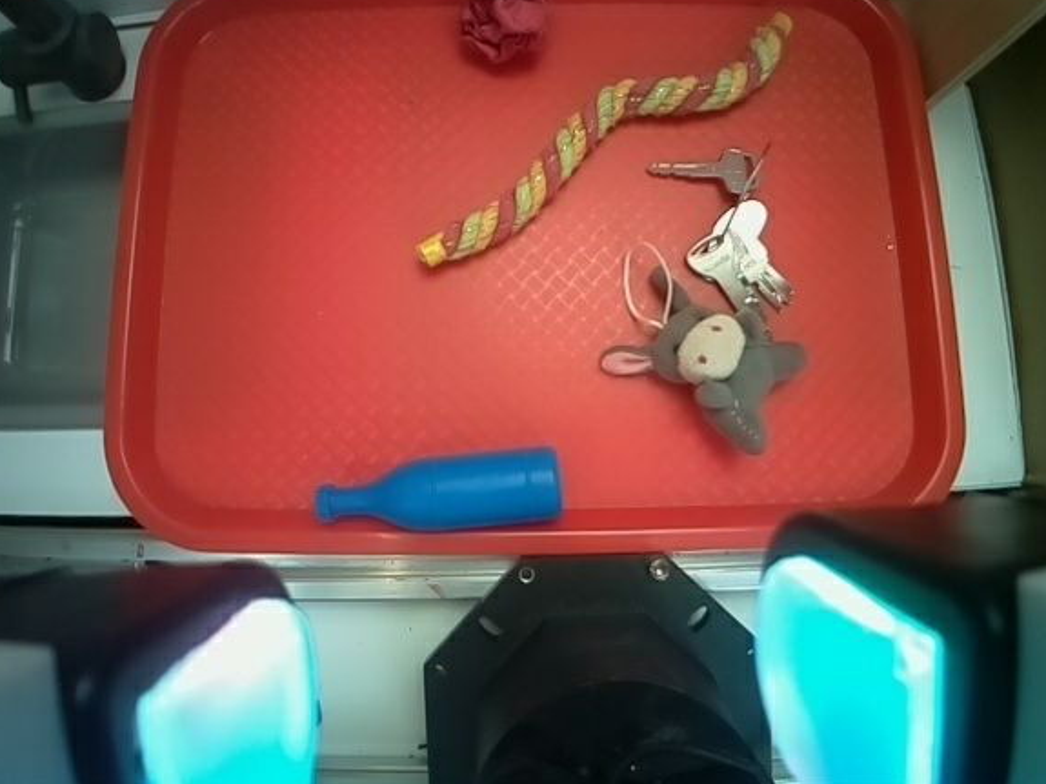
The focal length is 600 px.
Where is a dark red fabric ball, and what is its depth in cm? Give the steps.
Position in the image: (502, 10)
Opposite edges: (462, 12), (546, 12)
Size in pixels = 546 - 462 = 84 px
Actual size ≈ 4.2 cm
Distance = focal length · actual size / size in pixels = 600 · 4.2 / 84 = 30.0 cm
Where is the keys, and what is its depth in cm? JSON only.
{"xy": [735, 242], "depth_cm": 29.4}
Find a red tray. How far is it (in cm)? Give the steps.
Position in the image: (481, 370)
Opposite edges: (119, 255), (945, 255)
Size in pixels = 945 - 119 = 826 px
Actual size ≈ 40.8 cm
Distance = focal length · actual size / size in pixels = 600 · 40.8 / 826 = 29.6 cm
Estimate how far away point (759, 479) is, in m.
0.289
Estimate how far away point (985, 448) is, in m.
0.300
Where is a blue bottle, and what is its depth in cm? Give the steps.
Position in the image: (444, 493)
Opposite edges: (315, 508), (561, 483)
Size in pixels = √((561 - 315)² + (508 - 483)²) = 247 px
Actual size ≈ 11.4 cm
Distance = focal length · actual size / size in pixels = 600 · 11.4 / 247 = 27.7 cm
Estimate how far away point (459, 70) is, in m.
0.310
